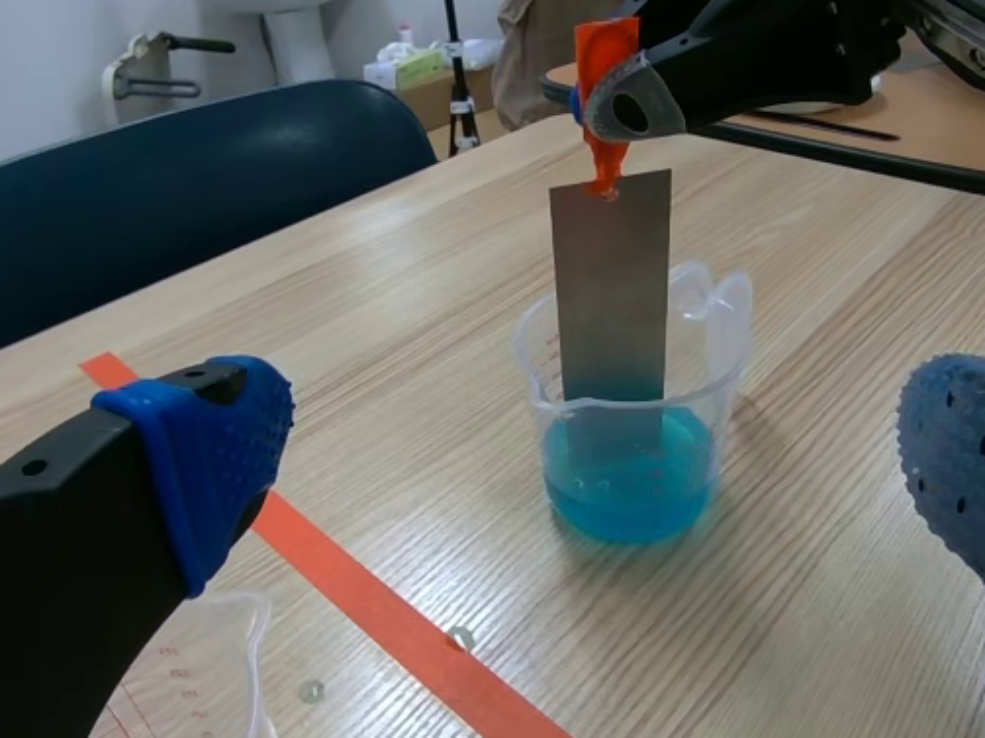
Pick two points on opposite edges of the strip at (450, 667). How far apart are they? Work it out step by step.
Real size ≈ 1.7 cm
Opposite edges: (432, 690), (463, 652)
Size in pixels = √((463 - 432)² + (690 - 652)²) = 49 px
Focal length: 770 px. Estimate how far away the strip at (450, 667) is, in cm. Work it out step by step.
Depth = focal length · real size / size in pixels = 770 · 1.7 / 49 = 26.7 cm
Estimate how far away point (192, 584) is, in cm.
9.1
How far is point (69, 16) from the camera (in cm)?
198.9
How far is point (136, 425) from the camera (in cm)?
8.1
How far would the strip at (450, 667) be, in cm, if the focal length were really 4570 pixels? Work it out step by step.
Depth = focal length · real size / size in pixels = 4570 · 1.7 / 49 = 158.6 cm
